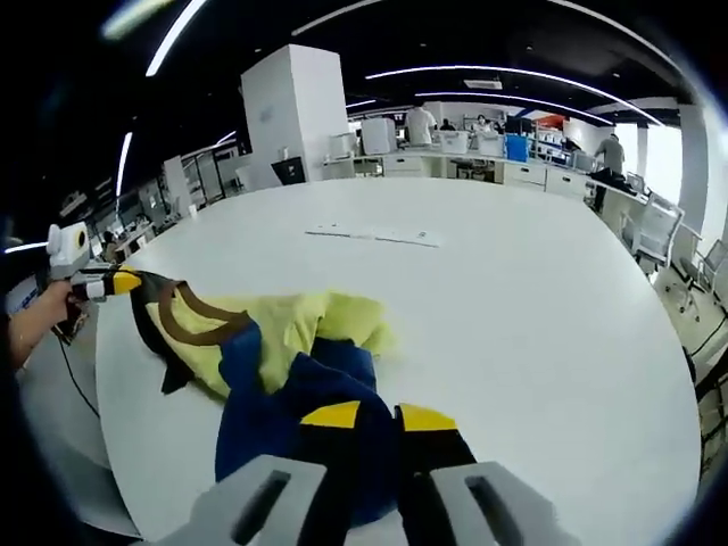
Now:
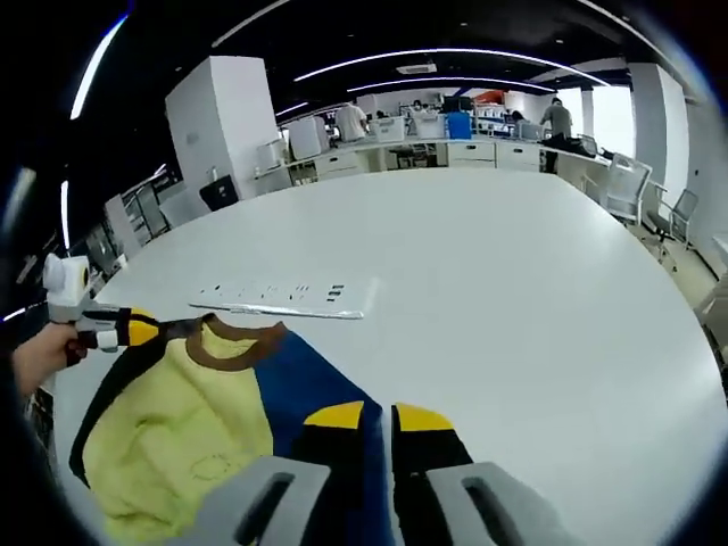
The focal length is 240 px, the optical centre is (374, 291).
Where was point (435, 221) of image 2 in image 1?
[481, 215]
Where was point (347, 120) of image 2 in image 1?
[417, 124]
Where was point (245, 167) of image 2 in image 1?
[315, 152]
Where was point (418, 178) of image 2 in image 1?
[473, 190]
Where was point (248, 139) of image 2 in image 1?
[321, 127]
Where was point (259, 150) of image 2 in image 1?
[331, 140]
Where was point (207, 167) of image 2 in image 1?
[279, 146]
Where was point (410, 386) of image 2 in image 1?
[461, 271]
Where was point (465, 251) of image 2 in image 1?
[496, 231]
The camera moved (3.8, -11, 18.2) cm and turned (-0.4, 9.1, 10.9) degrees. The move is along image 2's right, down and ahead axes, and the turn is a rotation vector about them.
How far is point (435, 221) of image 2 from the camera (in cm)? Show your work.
Same point in image 1: (481, 215)
Lens distortion: too large to triangulate
Estimated depth ≈ 33.4 cm
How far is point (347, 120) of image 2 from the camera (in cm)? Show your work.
Same point in image 1: (417, 124)
Lens distortion: too large to triangulate
Estimated depth ≈ 302.7 cm
